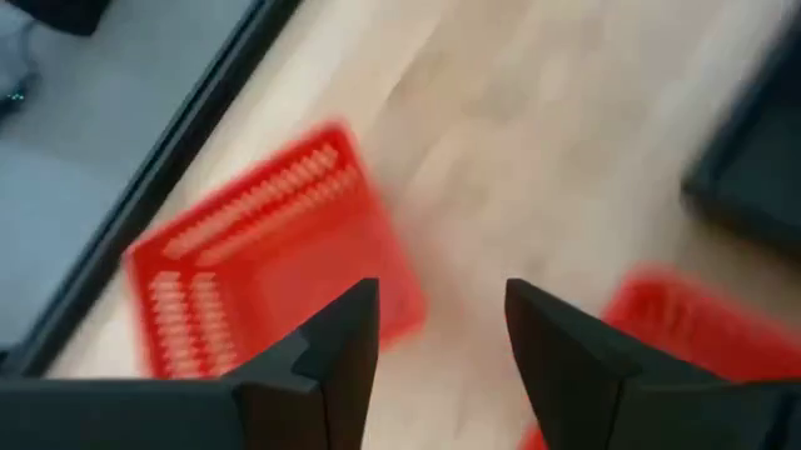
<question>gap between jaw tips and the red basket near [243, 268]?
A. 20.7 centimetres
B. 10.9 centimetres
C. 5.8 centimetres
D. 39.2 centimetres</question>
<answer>A. 20.7 centimetres</answer>
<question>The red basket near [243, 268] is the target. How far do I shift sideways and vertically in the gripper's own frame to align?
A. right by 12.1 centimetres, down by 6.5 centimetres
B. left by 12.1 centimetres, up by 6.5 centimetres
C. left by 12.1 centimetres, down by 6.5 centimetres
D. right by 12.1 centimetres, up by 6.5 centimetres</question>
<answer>C. left by 12.1 centimetres, down by 6.5 centimetres</answer>
